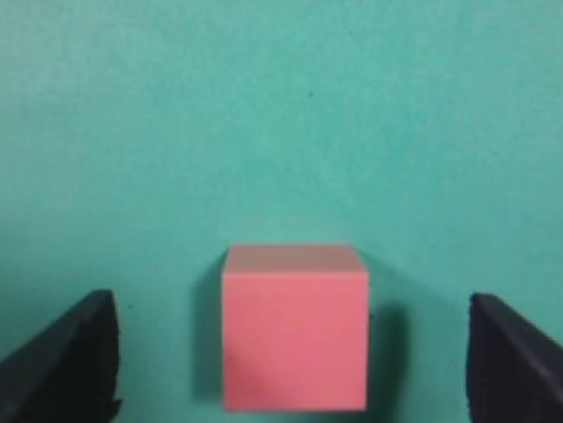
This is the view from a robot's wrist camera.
The distance between the lens and the cube block near (x=293, y=327) is 14.4 cm.
Seen from the camera, the surface at (x=4, y=385) lies at a depth of 8.4 cm.
The distance between the lens and the surface at (x=482, y=193) is 17.3 cm.
The surface at (x=404, y=97) appears at a camera distance of 16.8 cm.
From the viewpoint of this photo, the surface at (x=180, y=224) is 17.3 cm away.
The depth of the surface at (x=315, y=31) is 16.5 cm.
